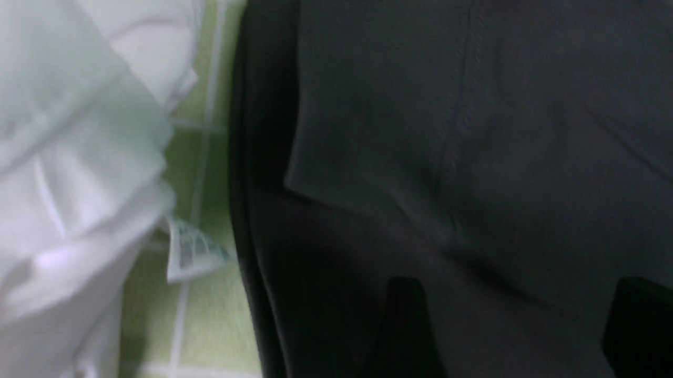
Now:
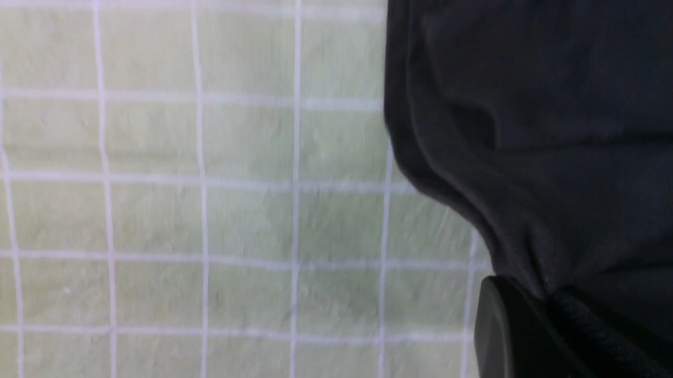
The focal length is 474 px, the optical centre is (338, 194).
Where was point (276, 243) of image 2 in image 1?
out of view
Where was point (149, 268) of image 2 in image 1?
out of view
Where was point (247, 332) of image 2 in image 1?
out of view
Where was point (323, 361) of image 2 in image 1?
out of view
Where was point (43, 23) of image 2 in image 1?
out of view
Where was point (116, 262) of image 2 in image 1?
out of view
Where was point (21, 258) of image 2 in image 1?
out of view
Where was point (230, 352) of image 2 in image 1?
out of view
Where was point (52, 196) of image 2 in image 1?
out of view
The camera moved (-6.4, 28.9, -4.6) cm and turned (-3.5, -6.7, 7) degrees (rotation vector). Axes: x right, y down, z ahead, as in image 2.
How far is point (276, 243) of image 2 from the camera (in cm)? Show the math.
Same point in image 1: out of view, so can't triangulate
Estimated depth ≈ 25.0 cm
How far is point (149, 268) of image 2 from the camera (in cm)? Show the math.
Same point in image 1: out of view, so can't triangulate
Estimated depth ≈ 25.0 cm
